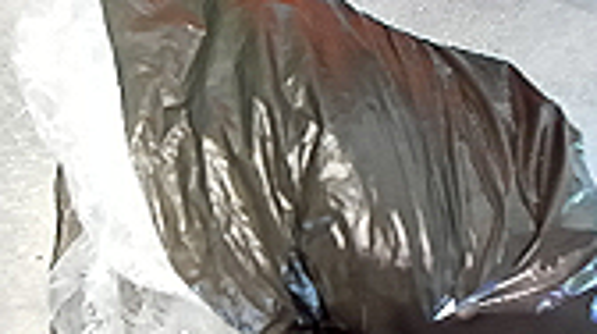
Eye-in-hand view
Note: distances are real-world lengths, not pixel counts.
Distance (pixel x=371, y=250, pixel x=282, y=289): 1.4 inches.
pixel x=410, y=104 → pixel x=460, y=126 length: 1.0 inches.
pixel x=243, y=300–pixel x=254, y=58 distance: 3.6 inches.
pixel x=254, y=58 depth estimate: 5.0 inches.
